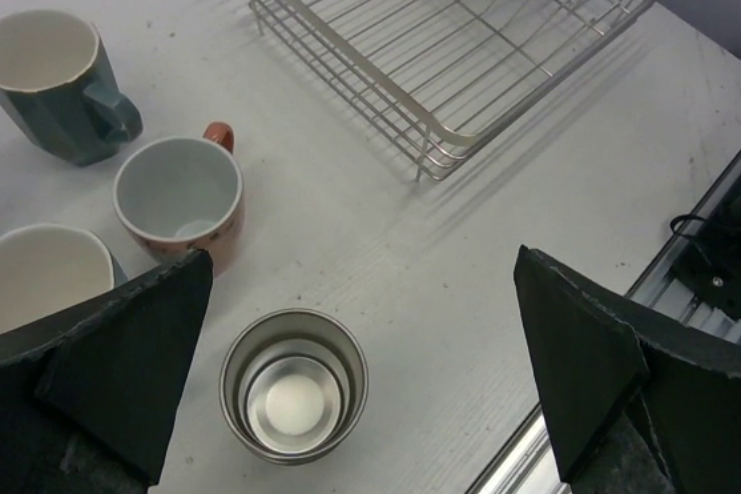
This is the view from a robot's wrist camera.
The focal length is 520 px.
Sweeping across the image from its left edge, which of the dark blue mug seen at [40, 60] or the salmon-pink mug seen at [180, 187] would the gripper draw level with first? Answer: The dark blue mug
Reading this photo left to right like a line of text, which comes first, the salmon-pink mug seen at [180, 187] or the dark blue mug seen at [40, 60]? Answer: The dark blue mug
